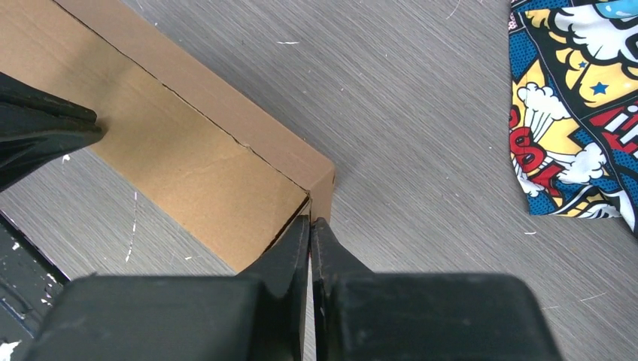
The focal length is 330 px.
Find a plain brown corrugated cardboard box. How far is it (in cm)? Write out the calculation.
Position in the image: (222, 167)
Edge pixels: (115, 168), (201, 64)
Size in the image = √((201 - 115)² + (168 - 64)²) = 135 px
Real size ≈ 7.9 cm
Depth = focal length · real size / size in the image = 330 · 7.9 / 135 = 19.3 cm
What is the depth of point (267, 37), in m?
0.374
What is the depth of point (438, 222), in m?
0.356
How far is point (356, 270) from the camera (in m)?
0.085
